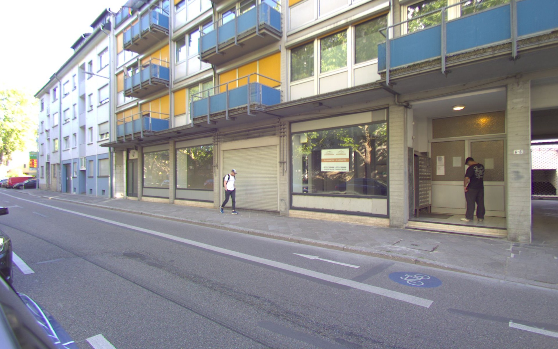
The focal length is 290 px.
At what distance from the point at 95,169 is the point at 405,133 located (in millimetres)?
24439

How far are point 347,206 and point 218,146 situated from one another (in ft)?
21.9

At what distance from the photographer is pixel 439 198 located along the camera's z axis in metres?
9.39

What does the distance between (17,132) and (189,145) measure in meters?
87.0

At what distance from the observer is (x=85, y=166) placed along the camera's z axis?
25592 millimetres

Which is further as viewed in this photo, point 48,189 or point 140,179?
point 48,189

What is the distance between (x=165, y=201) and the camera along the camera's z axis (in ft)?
53.7

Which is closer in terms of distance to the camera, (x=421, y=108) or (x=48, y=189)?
(x=421, y=108)

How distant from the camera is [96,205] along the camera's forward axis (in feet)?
58.0

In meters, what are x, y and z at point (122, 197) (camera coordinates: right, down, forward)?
(-10.94, 1.67, 20.83)

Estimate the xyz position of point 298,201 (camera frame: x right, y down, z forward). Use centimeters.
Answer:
(83, 95, 1021)

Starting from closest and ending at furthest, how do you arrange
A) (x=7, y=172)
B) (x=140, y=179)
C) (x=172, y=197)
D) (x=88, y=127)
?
(x=172, y=197) < (x=140, y=179) < (x=88, y=127) < (x=7, y=172)

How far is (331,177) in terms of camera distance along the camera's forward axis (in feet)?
66.9

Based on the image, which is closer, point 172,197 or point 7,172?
point 172,197

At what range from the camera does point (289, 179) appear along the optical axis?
10.4 meters

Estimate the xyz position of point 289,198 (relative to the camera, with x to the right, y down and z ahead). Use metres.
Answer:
(0.53, 0.88, 10.44)

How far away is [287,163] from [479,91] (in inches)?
230

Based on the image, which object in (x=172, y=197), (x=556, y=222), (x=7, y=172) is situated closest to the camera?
(x=556, y=222)

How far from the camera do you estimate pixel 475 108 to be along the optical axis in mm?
8565

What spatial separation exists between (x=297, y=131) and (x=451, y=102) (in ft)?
15.3

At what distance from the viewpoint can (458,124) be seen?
29.8 feet

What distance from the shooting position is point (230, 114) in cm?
1040

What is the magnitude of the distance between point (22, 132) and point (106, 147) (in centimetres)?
7630
